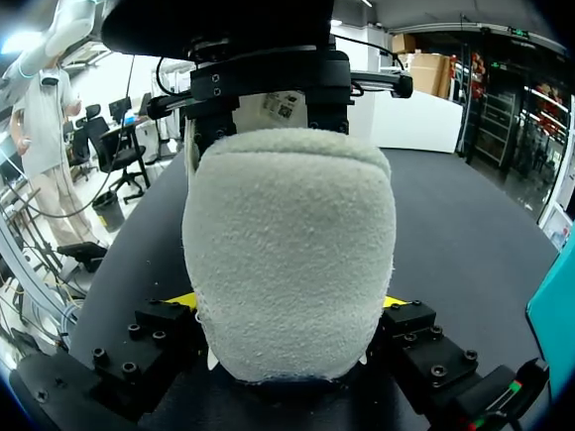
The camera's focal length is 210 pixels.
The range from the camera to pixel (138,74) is 2.732 m.
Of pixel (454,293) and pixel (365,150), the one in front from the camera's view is pixel (365,150).
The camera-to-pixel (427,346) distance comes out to 0.052 m.
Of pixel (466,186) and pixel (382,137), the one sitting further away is pixel (382,137).
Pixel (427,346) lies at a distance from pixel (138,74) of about 5.049 m.
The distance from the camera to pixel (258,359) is 0.059 m.
